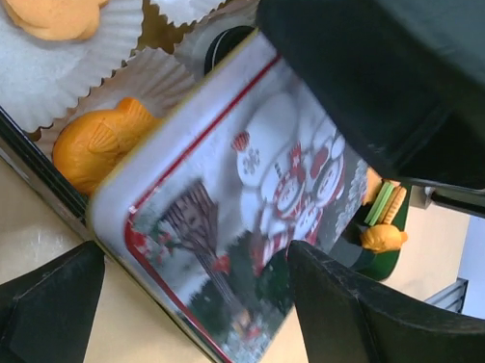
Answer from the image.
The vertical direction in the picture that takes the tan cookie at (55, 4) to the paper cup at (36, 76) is down.
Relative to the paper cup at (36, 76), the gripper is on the right.
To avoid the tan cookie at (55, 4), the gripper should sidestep right.
